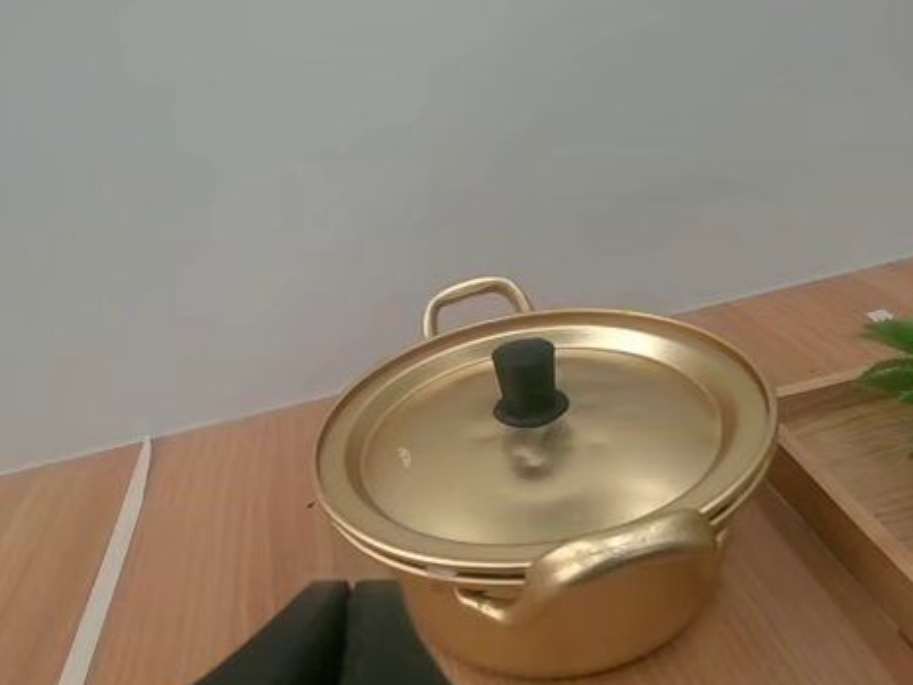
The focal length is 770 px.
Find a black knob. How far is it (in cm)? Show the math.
Pixel: (531, 401)
Opposite edges: (527, 340), (533, 426)
Size in the image = √((533 - 527)² + (426 - 340)²) = 86 px
True size ≈ 3.2 cm
Depth = focal length × true size / size in the image = 770 × 3.2 / 86 = 28.7 cm
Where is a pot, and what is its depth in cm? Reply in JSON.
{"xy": [548, 470], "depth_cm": 25.9}
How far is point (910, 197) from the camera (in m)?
0.485
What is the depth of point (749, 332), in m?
0.466
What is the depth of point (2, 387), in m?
0.473
